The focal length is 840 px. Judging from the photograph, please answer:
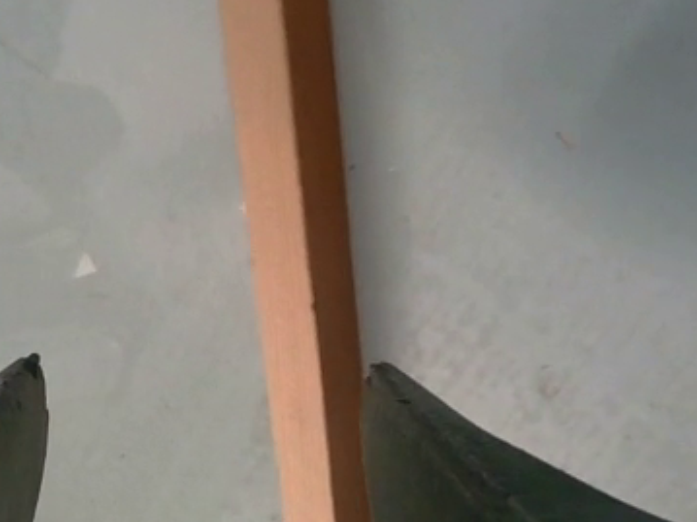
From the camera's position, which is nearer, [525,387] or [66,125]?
[525,387]

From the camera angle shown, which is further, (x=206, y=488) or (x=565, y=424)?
(x=206, y=488)

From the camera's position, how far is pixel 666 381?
17.4 centimetres

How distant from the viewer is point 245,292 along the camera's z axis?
21.2cm

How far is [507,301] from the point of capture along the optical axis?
0.601 ft

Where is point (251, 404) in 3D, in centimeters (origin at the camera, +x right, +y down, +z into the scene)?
(-2.7, 3.9, 22.4)

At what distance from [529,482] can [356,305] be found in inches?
4.23

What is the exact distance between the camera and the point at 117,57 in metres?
0.206

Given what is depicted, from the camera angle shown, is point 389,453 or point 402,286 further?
point 402,286

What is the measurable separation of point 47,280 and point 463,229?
131 mm

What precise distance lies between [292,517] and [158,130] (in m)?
0.103

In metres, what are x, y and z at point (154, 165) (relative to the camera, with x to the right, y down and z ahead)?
(-0.050, -0.025, 0.212)

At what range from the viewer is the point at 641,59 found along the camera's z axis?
157 mm

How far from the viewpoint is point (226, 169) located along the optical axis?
0.203 m

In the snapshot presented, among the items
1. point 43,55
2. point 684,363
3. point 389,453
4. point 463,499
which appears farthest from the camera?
point 43,55

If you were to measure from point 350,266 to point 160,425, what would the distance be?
3.43 inches

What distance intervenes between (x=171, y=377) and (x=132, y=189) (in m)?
0.056

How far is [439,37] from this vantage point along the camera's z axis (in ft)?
0.559

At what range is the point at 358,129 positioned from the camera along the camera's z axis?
7.25 inches

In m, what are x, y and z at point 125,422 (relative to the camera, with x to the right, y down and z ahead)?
(-0.069, 0.050, 0.249)

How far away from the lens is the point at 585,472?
0.188 metres

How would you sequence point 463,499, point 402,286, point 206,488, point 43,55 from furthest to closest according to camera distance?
point 206,488 > point 43,55 > point 402,286 > point 463,499

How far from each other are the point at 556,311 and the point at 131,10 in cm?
12.0
